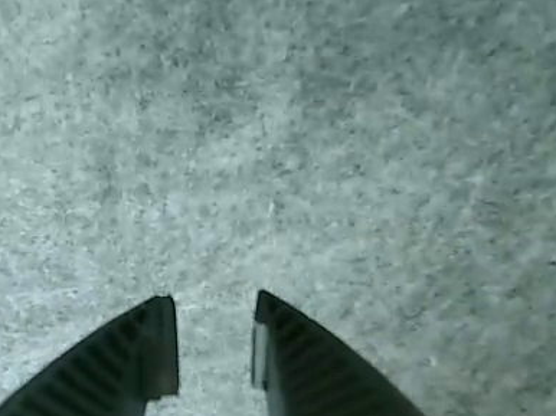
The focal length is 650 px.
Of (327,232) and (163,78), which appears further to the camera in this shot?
(327,232)

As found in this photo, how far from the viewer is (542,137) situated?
16.5 cm

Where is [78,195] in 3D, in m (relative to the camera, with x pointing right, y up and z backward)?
(-0.048, 0.003, -0.151)

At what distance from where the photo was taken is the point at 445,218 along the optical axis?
17.4cm

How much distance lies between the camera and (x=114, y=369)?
0.103 metres

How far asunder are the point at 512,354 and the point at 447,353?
21 millimetres

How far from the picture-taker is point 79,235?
0.158 meters

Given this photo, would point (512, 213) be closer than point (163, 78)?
No

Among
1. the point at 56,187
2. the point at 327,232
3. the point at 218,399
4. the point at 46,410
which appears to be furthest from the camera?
the point at 218,399

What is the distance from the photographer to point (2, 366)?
17.9 centimetres

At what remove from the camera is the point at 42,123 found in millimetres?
140

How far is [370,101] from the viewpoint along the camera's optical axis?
15.1 centimetres

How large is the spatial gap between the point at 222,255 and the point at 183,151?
33 mm

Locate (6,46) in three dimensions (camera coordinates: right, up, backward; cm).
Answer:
(-5.6, 3.3, -12.9)

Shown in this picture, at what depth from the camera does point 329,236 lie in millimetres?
171

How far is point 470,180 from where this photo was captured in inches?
6.64

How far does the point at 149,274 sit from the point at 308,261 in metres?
0.043

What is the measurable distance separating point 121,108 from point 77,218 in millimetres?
32

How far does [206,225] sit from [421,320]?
0.073 metres

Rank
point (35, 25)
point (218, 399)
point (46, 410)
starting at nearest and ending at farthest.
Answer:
point (46, 410) < point (35, 25) < point (218, 399)

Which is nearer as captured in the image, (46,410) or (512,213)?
(46,410)

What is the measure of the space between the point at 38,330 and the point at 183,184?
0.061 meters

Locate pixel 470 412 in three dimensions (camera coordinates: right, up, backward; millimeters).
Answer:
(63, -68, -223)
